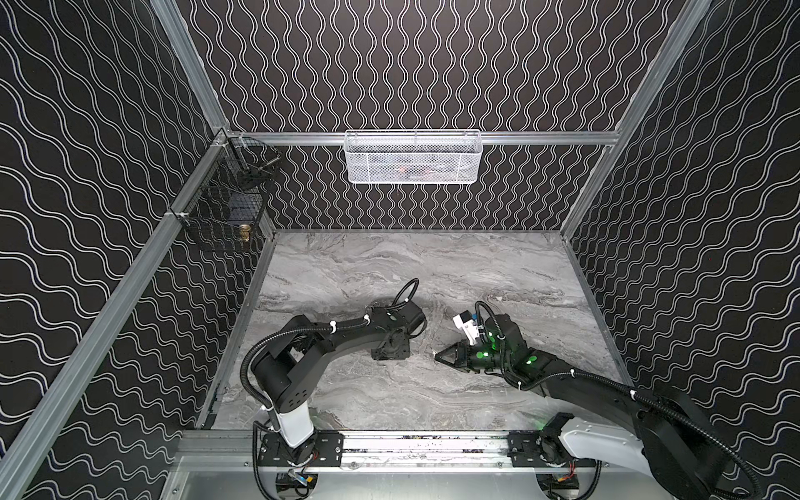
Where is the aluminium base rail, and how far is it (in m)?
(397, 449), 0.771 m
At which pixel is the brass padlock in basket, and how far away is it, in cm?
(244, 228), 82.2 cm
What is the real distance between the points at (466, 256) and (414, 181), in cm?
37.1
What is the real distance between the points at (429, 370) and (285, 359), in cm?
48.9
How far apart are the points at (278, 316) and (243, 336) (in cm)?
11.9
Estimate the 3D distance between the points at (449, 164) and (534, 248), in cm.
48.2
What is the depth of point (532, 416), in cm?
80.9
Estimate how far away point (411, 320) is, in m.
0.741
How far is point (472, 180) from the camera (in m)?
0.932
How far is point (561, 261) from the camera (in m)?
1.140
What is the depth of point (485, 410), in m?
0.818
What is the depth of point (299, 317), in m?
0.514
